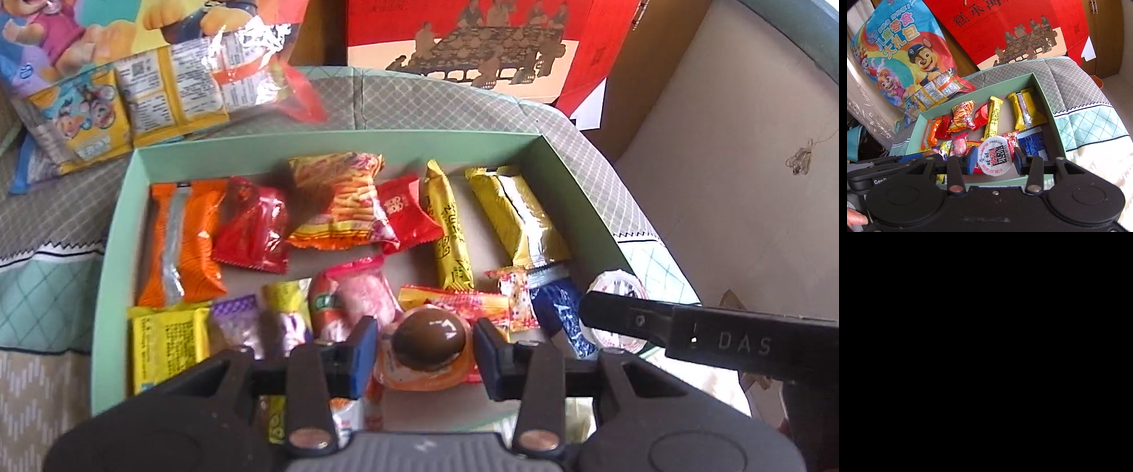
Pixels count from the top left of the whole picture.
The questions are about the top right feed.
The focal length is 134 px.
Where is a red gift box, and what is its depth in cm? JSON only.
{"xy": [1008, 32], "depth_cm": 38.2}
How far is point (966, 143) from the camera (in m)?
0.29
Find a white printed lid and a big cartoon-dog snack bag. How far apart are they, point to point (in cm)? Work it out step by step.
White printed lid: pixel (995, 157), depth ≈ 13.6 cm
Big cartoon-dog snack bag: pixel (901, 59), depth ≈ 36.0 cm
Difference in the image plane ≈ 42.9 cm
Depth difference = 36.0 - 13.6 = 22.4 cm
Straight-line distance = √(difference in the image plane² + depth difference²) = √(42.9² + 22.4²) = 48.4 cm
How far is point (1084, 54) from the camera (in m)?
0.47
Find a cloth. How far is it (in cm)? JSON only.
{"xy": [1097, 125], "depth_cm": 21.7}
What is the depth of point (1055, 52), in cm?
44.1
